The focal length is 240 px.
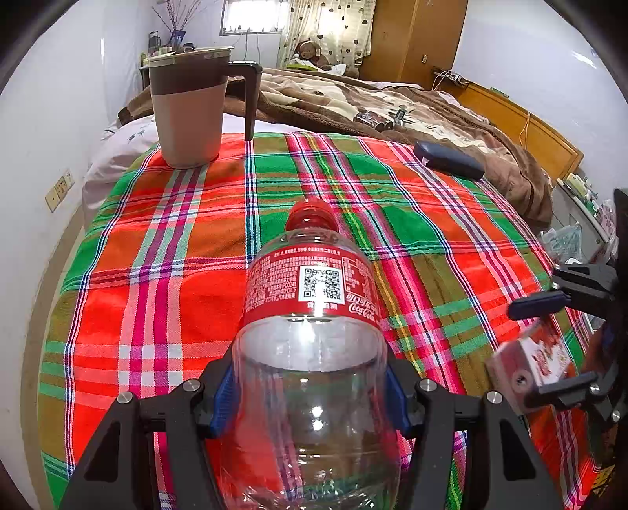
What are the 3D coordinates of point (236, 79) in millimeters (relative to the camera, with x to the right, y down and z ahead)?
(-227, -597, 526)

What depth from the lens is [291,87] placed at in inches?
27.88

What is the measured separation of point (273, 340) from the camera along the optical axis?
0.237 ft

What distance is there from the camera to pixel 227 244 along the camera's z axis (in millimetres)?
160

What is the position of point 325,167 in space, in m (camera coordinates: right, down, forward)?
(0.016, -0.118, 0.246)

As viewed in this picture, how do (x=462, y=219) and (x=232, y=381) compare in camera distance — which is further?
(x=462, y=219)

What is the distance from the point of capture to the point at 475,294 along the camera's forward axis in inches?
6.49

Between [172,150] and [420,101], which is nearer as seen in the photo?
[172,150]

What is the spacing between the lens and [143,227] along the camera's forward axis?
0.161 metres

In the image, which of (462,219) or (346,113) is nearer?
(462,219)

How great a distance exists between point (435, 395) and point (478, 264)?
17.4 cm

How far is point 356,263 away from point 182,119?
221mm

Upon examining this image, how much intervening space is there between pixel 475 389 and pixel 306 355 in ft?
0.418

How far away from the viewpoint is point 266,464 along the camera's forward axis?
5.4 cm

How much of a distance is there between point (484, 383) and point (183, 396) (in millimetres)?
169

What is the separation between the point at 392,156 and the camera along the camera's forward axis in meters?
0.303

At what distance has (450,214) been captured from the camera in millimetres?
230

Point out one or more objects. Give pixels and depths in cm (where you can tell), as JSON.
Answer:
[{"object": "empty clear Coca-Cola bottle", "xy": [314, 345]}, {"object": "brown blanket", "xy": [353, 98], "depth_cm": 85.4}, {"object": "dark blue case", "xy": [447, 159], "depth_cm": 29.8}, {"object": "brown lidded jug", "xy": [192, 110], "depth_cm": 17.1}]
